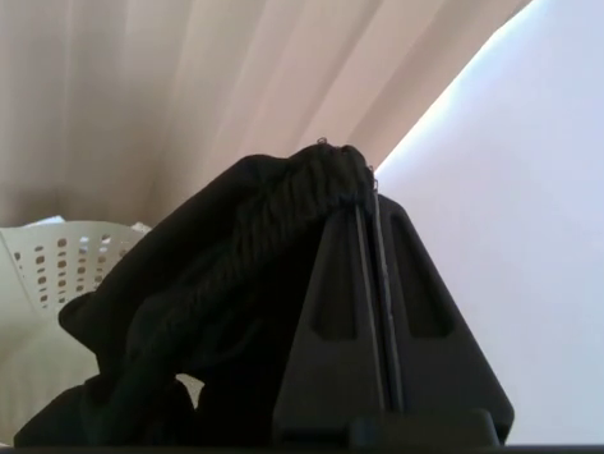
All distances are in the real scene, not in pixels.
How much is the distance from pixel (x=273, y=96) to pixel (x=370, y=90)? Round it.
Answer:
~20 cm
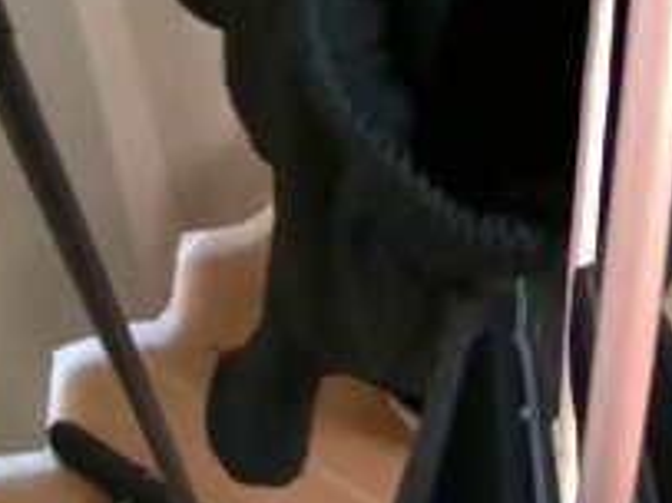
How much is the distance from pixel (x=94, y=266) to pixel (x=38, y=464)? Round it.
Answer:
~60 cm
